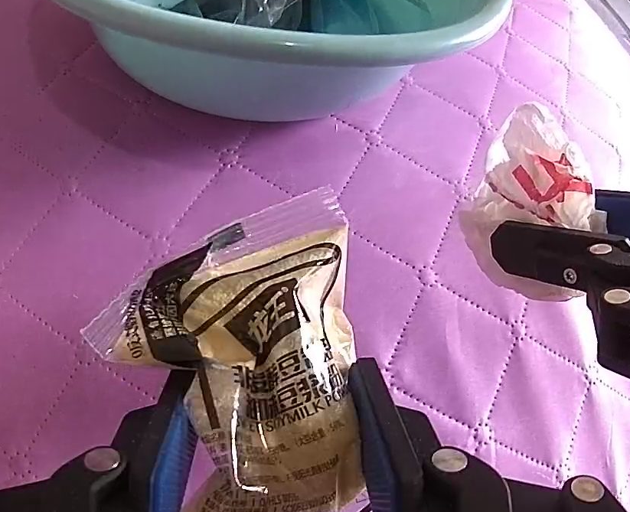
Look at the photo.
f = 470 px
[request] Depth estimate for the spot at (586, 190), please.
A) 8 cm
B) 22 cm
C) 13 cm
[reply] C)
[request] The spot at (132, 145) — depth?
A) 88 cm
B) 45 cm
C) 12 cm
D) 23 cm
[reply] D)
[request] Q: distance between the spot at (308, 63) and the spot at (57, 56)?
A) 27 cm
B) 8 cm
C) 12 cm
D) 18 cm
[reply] D)
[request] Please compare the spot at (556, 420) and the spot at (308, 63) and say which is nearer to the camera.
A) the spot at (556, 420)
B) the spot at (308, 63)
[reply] B)
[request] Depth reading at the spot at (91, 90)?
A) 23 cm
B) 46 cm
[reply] A)
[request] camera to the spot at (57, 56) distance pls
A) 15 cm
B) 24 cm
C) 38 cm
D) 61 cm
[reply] B)
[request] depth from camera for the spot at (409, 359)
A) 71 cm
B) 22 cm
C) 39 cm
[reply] B)
